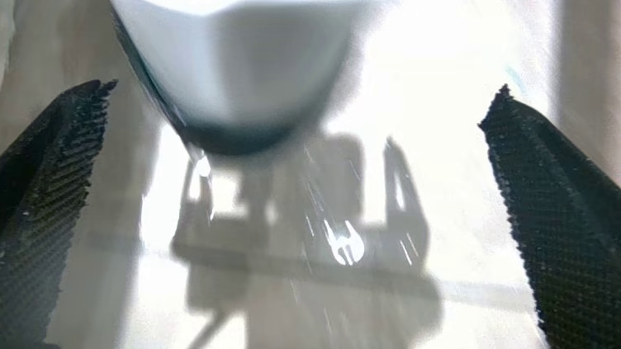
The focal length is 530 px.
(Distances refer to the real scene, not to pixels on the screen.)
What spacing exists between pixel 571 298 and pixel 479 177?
20.6cm

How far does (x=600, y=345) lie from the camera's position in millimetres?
85

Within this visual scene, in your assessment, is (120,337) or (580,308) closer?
(580,308)

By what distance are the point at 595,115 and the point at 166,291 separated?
235 millimetres

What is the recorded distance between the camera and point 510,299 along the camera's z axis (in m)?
0.29

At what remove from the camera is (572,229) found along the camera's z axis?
0.09 m

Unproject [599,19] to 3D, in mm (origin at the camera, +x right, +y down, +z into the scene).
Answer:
(147, -81, 285)

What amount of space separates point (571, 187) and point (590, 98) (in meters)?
0.22

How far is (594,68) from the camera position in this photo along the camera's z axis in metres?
0.28

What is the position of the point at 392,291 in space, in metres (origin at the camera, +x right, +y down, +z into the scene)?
(0.041, 0.059, 0.284)

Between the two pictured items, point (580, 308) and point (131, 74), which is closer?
point (580, 308)

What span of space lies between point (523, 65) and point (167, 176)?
199mm

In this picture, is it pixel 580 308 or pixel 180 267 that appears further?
pixel 180 267

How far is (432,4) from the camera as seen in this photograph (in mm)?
293

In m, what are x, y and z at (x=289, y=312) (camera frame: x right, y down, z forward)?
(-0.012, 0.069, 0.279)

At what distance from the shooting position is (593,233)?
3.42 inches

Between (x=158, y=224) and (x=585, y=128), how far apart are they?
22.5 cm

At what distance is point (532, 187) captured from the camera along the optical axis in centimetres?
10.4

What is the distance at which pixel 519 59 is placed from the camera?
0.965 feet

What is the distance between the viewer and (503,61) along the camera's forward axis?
0.29 meters

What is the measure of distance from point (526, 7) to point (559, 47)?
0.091ft
